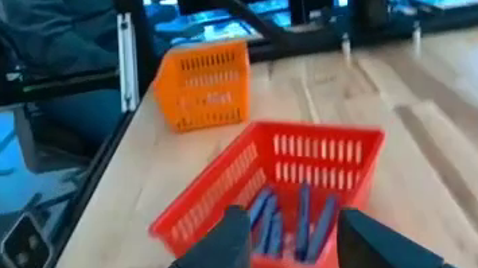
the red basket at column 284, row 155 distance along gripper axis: 25 cm
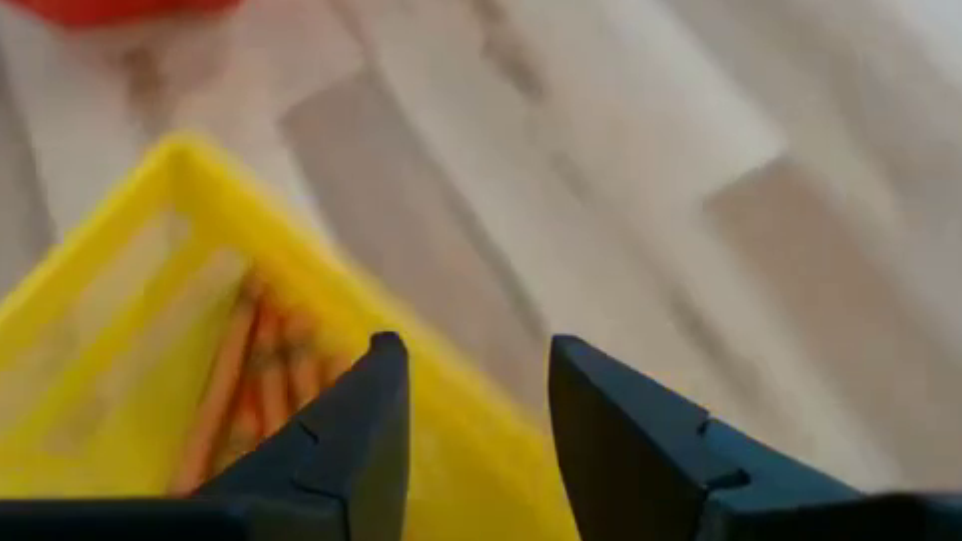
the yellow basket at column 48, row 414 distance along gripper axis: 5 cm
